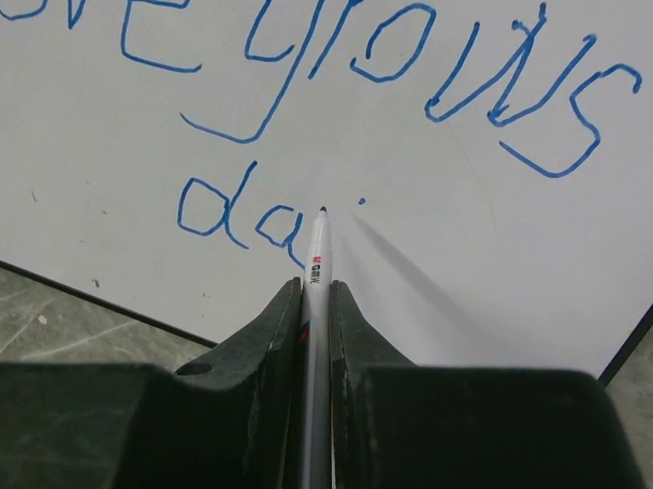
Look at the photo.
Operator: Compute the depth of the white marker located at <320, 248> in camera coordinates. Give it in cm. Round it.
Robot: 16
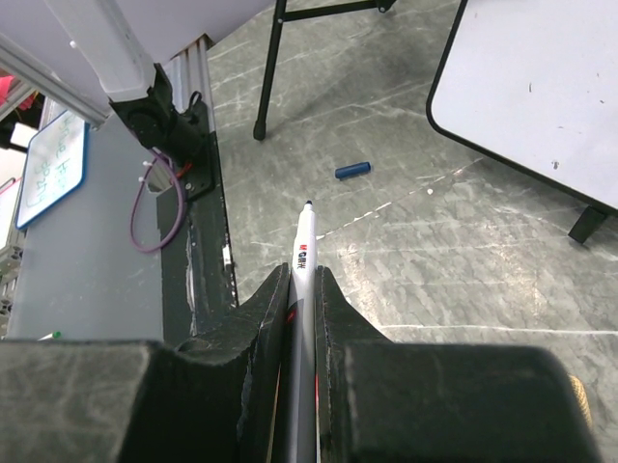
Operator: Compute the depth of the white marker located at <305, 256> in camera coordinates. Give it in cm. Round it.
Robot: 15
